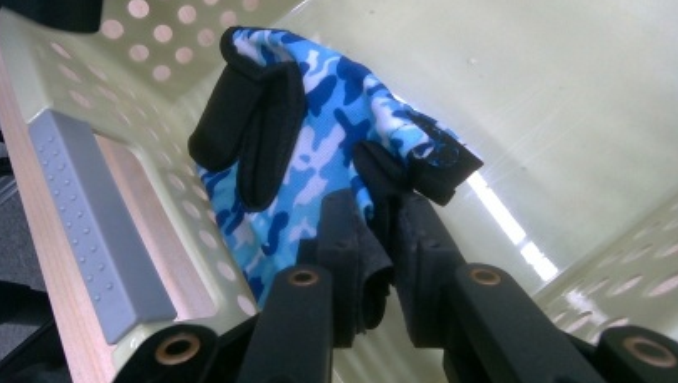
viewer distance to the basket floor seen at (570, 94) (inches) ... 6.2
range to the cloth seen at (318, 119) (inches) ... 3.7
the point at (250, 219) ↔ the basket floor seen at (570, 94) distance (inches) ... 5.6
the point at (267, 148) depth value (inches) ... 4.5
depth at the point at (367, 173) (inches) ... 3.5
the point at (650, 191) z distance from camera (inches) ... 5.4
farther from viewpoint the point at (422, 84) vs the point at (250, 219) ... point at (422, 84)
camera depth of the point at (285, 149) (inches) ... 3.9
